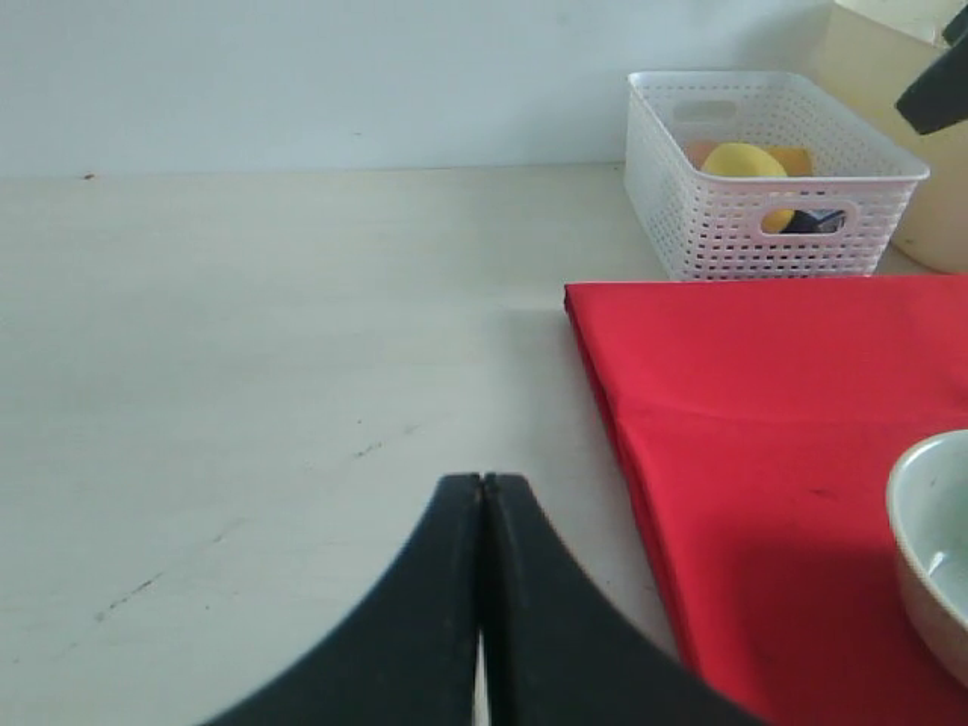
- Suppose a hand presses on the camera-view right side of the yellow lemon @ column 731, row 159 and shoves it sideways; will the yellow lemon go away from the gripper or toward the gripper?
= toward the gripper
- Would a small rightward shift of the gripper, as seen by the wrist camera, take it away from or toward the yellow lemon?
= toward
